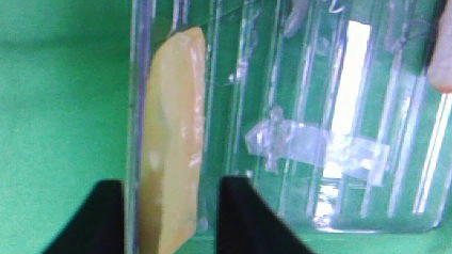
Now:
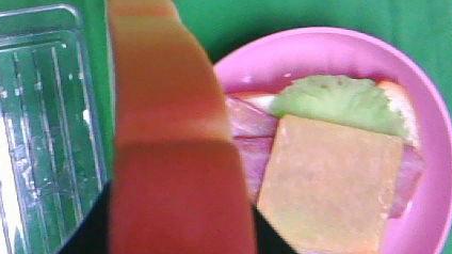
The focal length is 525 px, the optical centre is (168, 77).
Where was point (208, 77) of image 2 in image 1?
moved
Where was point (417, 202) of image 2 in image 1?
out of view
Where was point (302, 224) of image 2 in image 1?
out of view
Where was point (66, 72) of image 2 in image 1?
out of view
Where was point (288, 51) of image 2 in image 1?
out of view
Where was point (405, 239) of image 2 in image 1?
out of view
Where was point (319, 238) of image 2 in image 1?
out of view
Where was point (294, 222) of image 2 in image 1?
out of view
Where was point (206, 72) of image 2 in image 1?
moved
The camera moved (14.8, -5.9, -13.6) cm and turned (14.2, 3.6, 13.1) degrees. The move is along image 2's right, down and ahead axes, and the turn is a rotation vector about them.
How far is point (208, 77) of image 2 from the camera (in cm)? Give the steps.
Match in image 1: it moved, so can't triangulate
Estimated depth ~ 9.0 cm
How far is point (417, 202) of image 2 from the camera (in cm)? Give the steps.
Match in image 1: out of view, so can't triangulate
Estimated depth ~ 36.7 cm
